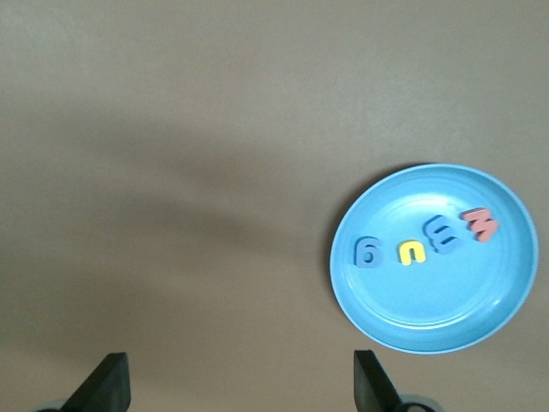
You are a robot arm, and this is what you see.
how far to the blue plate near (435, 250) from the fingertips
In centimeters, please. About 28.6 centimeters.
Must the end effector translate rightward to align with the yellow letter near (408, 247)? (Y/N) Y
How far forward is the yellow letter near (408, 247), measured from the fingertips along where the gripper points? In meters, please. The yellow letter near (408, 247) is 0.217 meters ahead.
